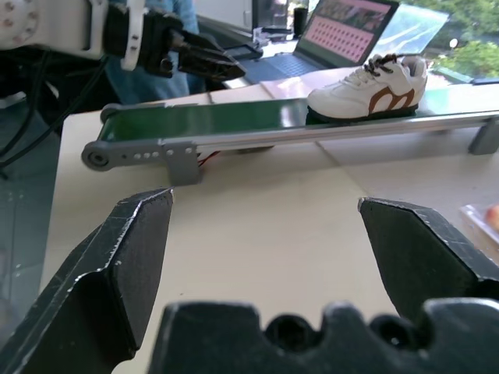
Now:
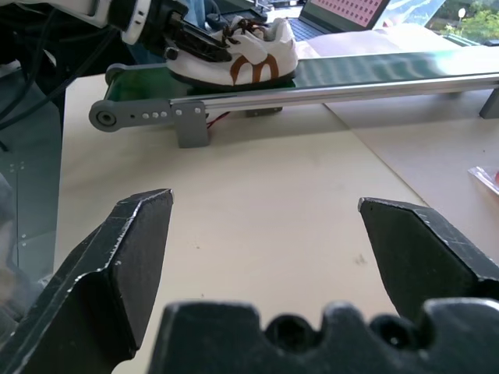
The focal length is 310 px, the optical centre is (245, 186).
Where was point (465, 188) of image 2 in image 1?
[456, 227]
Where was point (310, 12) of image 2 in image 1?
[304, 47]
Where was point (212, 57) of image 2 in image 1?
moved
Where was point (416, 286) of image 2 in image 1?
on the gripper
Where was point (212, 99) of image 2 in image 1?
[203, 139]
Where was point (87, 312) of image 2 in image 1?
on the gripper
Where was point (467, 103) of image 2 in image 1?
[456, 139]
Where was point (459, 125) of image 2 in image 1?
[449, 162]
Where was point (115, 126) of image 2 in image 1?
[107, 166]
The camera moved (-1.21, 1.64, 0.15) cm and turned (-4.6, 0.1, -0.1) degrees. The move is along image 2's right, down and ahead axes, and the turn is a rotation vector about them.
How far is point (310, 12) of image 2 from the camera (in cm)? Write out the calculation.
In image 1: (304, 47)
Lens distortion: small
Corrected for the turn = (304, 47) rotated by (4.6, -0.1, 0.1) degrees = (306, 16)
Shift in x = 306 - 310 = -4 px, too small to triangulate
Depth by eye ≈ 92.3 cm
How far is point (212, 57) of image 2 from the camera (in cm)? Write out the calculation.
In image 1: it moved, so can't triangulate
Depth by eye ≈ 33.2 cm
